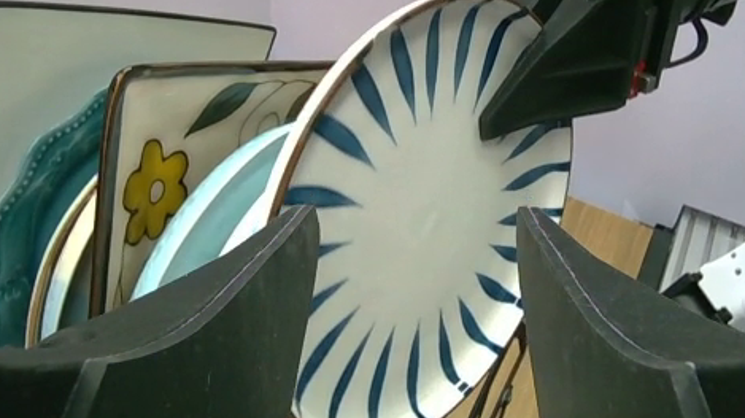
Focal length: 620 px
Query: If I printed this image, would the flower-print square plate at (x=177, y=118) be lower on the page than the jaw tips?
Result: No.
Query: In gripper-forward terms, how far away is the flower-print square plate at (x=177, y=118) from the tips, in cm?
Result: 10.5 cm.
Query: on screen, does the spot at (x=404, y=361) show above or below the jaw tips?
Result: In the 2D image, the spot at (x=404, y=361) is below the jaw tips.
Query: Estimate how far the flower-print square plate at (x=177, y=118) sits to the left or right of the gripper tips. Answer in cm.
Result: Probably 11.2 cm left.
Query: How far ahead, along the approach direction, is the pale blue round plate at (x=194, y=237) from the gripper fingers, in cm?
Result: 5.7 cm ahead.
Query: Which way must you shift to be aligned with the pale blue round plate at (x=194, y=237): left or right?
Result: Left.
